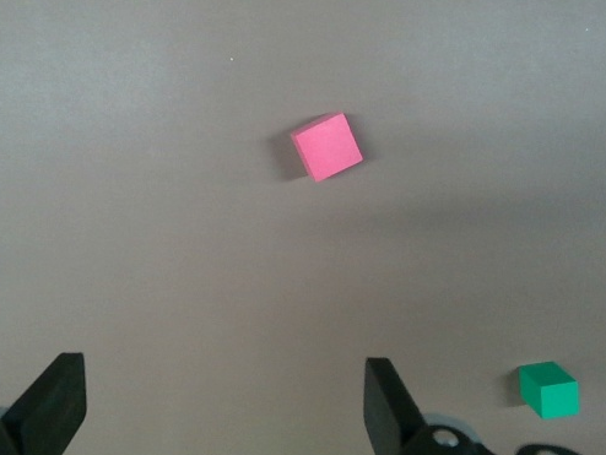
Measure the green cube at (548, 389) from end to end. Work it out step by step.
Physical span ~ 7.2 cm
Opposite edges: (547, 362), (551, 418)
Span in the image = sqrt((551 - 547)**2 + (418 - 362)**2) = 56 px
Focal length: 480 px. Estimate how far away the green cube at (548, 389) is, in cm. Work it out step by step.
Distance = focal length * physical span / span in the image = 480 * 7.2 / 56 = 61.7 cm
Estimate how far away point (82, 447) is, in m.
0.671
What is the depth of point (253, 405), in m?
0.663
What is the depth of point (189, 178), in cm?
59.7
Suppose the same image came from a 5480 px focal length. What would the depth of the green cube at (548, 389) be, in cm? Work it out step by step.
Distance = focal length * physical span / span in the image = 5480 * 7.2 / 56 = 704.6 cm
